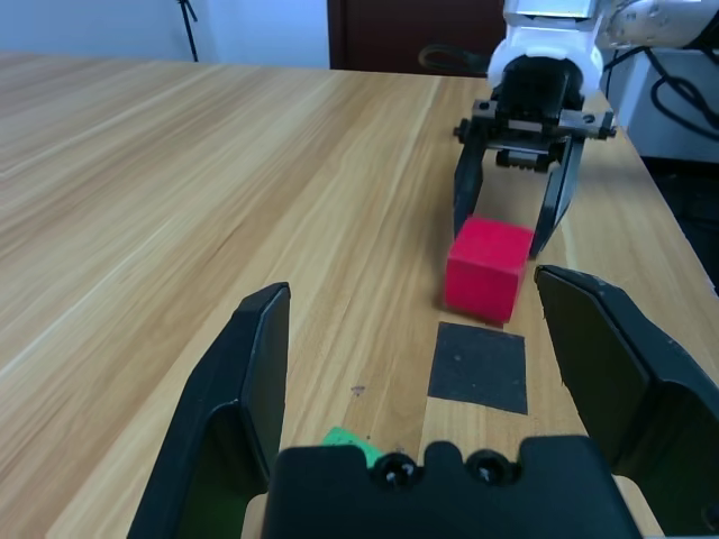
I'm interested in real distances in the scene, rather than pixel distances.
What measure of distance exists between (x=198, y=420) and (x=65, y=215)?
0.366m

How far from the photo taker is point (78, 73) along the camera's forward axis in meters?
0.684

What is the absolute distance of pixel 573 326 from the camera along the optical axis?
0.102 m

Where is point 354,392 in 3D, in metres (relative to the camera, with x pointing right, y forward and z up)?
(-0.003, 0.227, -0.062)

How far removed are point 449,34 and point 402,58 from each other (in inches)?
8.41

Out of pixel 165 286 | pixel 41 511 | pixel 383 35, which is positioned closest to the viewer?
pixel 41 511

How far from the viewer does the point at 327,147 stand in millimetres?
465

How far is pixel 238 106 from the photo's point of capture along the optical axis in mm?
565

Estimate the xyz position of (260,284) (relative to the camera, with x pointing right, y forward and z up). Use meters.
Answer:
(-0.067, 0.294, -0.008)

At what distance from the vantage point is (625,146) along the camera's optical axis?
474 millimetres

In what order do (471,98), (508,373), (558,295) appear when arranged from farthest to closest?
(471,98), (508,373), (558,295)

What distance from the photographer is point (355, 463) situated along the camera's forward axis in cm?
6.1

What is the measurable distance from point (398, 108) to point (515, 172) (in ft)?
0.670

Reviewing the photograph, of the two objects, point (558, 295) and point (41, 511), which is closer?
point (558, 295)

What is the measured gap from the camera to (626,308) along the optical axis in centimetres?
9.0

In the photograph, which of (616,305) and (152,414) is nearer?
(616,305)

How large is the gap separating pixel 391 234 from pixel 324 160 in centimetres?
14.5

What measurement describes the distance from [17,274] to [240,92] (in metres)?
0.404

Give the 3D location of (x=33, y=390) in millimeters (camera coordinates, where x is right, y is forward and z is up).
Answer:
(-169, 226, -61)

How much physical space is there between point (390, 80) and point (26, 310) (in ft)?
1.819

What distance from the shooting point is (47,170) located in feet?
1.382

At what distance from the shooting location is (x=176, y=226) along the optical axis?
1.139ft
